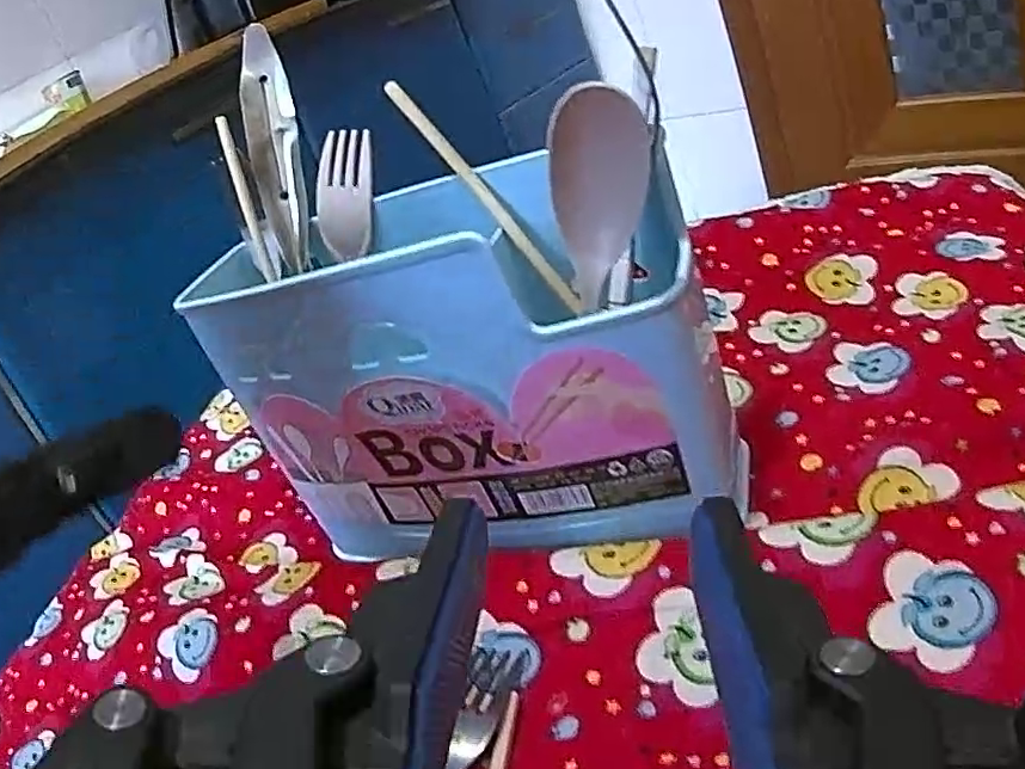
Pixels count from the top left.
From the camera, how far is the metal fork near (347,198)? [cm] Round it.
About 28 cm.
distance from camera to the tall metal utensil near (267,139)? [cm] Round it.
About 28 cm.
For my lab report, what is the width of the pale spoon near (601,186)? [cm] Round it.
About 3 cm.
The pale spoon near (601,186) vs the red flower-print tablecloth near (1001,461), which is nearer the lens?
The pale spoon.
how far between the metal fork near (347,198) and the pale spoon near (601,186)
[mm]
About 128 mm.
